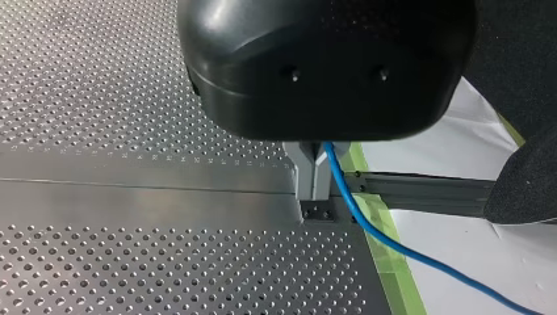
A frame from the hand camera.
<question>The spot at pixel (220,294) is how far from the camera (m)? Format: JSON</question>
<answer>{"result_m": 0.471}</answer>
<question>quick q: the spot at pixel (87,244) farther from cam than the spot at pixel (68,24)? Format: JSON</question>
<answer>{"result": false}</answer>
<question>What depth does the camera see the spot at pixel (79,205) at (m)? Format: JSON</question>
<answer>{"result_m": 0.502}</answer>
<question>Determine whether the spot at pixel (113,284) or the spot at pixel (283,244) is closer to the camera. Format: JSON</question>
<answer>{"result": "spot at pixel (113,284)"}</answer>
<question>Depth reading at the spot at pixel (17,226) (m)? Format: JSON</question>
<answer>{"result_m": 0.466}</answer>
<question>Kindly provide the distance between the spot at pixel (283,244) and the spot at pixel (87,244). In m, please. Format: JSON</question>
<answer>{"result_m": 0.239}</answer>
